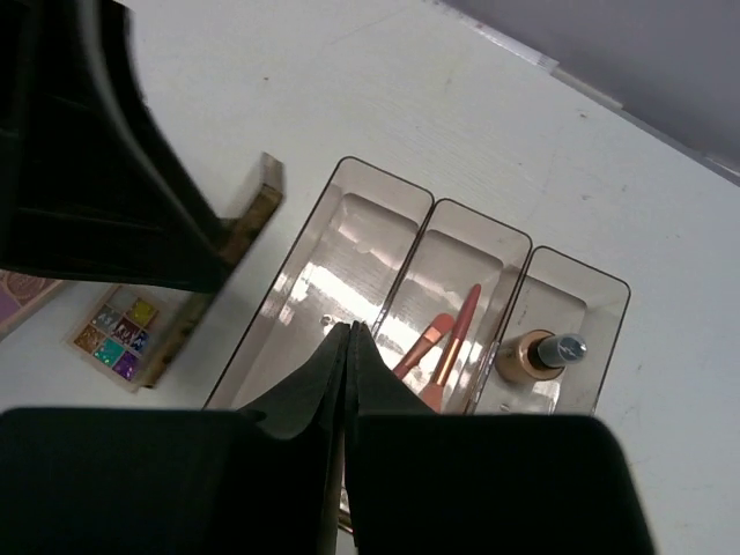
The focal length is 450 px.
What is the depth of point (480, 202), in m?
0.405
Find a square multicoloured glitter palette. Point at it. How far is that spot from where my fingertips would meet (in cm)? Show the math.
Where the fingertips would meet: pixel (351, 334), depth ≈ 14.9 cm
Square multicoloured glitter palette: pixel (113, 338), depth ≈ 35.6 cm
Forward = object depth - fingertip depth = 35.6 - 14.9 = 20.7 cm
Right of the fingertips ≈ -19.7 cm
Down from the fingertips ≈ 2.6 cm
Total distance = sqrt(forward^2 + right^2 + down^2) = sqrt(20.7^2 + (-19.7)^2 + 2.6^2) = 28.7 cm
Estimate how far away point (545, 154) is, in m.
0.421
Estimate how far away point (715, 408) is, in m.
0.369
